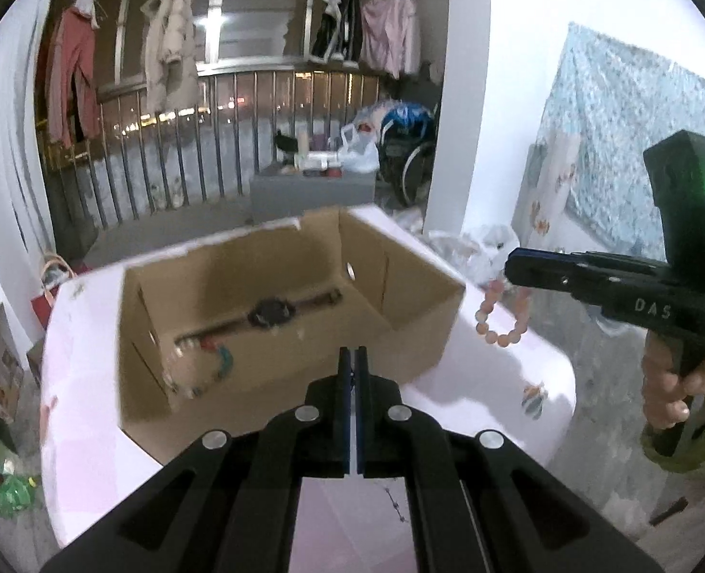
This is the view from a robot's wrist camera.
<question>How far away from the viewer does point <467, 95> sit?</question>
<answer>~108.0 centimeters</answer>
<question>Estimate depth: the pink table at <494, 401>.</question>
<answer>~28.1 centimeters</answer>
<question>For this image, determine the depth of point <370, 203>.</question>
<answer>~119.5 centimeters</answer>
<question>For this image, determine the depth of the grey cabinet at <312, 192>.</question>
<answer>~117.9 centimeters</answer>
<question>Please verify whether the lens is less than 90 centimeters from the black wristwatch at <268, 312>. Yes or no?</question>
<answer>yes</answer>
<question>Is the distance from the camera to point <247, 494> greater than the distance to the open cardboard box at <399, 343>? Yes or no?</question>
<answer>no</answer>
